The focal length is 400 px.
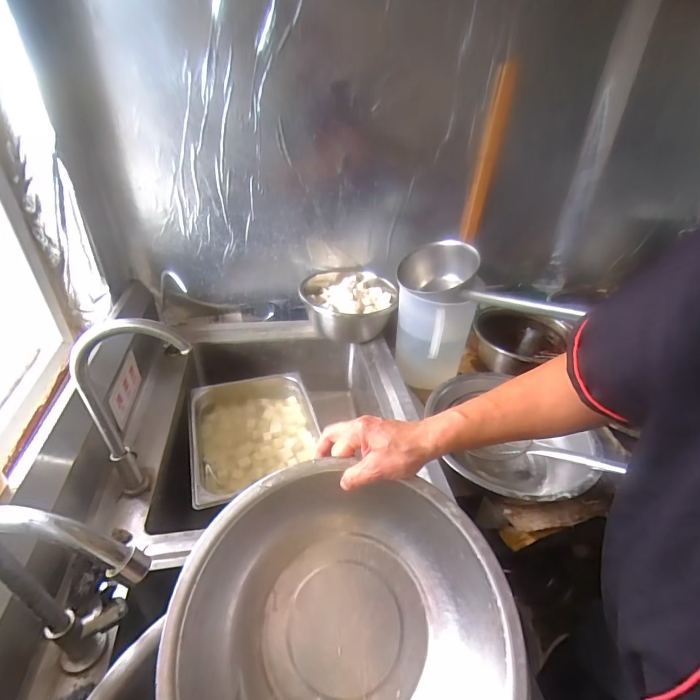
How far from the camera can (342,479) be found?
0.469 m

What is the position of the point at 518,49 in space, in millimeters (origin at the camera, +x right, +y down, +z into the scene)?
(332, -592, 786)

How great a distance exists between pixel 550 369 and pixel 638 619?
23.2cm

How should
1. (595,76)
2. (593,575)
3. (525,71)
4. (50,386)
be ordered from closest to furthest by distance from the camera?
1. (593,575)
2. (50,386)
3. (525,71)
4. (595,76)

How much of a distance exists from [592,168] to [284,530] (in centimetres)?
120.1

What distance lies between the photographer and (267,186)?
93.9cm

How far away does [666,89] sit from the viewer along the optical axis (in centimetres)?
101.4

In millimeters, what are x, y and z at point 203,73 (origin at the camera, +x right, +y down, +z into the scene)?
(-296, -561, 809)

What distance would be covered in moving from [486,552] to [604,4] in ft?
3.577

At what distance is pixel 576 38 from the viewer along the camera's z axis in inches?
33.57

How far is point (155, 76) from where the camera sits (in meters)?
0.767

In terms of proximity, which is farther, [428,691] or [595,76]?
[595,76]

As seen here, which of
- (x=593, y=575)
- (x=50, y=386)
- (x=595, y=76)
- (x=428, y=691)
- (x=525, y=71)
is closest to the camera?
(x=428, y=691)

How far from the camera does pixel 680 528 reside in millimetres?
264

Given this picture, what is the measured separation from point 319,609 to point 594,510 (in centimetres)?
50.8

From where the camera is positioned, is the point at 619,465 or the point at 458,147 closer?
the point at 619,465

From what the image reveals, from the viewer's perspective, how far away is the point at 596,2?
807 mm

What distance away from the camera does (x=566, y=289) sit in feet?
4.122

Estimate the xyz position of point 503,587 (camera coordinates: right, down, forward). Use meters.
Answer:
(0.156, 0.241, 0.406)

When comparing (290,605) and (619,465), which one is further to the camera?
(619,465)

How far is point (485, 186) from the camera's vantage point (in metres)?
1.163

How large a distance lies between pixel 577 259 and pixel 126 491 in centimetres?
134.4

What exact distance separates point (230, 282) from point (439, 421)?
0.783m
